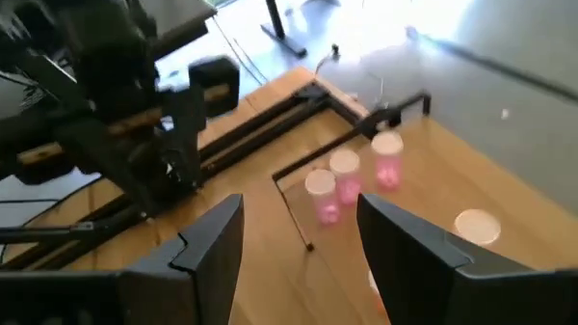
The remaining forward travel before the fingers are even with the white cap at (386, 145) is 17.0cm.
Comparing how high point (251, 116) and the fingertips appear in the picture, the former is higher.
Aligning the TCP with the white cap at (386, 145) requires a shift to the right.
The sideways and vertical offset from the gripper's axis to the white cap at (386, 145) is 8.9cm right and 3.7cm down.
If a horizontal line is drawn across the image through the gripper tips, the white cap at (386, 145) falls above it.
